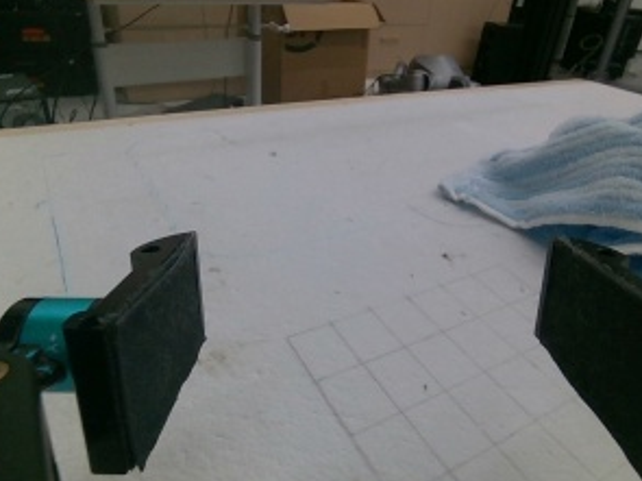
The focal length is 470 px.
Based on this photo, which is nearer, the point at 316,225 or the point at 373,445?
the point at 373,445

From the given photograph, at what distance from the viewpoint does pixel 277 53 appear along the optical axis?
2.247 metres

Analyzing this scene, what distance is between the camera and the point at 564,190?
0.825 feet

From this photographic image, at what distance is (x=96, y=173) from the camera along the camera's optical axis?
11.54 inches

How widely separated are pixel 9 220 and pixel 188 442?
0.168m

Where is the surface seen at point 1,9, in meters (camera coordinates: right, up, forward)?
(-1.380, 0.997, 2.015)

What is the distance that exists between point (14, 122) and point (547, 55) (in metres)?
1.760

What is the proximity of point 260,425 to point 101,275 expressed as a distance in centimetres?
10.6

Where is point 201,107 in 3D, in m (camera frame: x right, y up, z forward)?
(-0.571, 0.635, 2.250)

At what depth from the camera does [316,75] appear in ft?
7.624

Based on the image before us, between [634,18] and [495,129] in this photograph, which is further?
[634,18]

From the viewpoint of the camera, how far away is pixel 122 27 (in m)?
1.873

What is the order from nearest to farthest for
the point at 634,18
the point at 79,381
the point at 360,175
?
the point at 79,381 < the point at 360,175 < the point at 634,18

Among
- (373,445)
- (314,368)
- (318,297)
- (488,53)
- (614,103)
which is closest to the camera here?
(373,445)

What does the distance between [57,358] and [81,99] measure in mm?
2480

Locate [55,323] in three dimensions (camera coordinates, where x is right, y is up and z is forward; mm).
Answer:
(-42, -13, 75)

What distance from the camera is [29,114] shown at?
1.395 metres

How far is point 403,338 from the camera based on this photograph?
0.610 ft

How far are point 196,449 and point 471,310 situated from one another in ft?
0.410

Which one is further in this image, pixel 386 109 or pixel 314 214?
pixel 386 109

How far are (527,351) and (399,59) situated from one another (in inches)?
107.26

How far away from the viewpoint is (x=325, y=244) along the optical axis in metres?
0.240

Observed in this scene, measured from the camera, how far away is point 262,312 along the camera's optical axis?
0.193 metres
